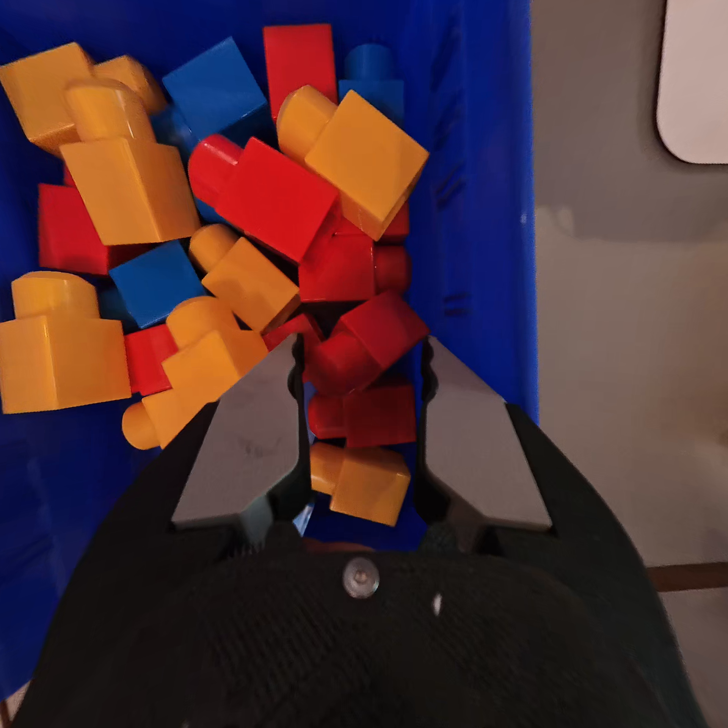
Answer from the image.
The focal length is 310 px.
I need to know: is the point at (497, 400) over 20 centimetres from the camera? Answer yes or no.
Answer: no
Check whether the distance from the camera to the point at (510, 212) exceeds 20 centimetres. Answer yes or no.
Answer: no
How long would a straight line from the point at (422, 228) to the point at (497, 400) be?
Answer: About 8.7 centimetres apart.
the camera and the point at (149, 259) less than 6 centimetres apart? Answer yes or no.
Answer: no
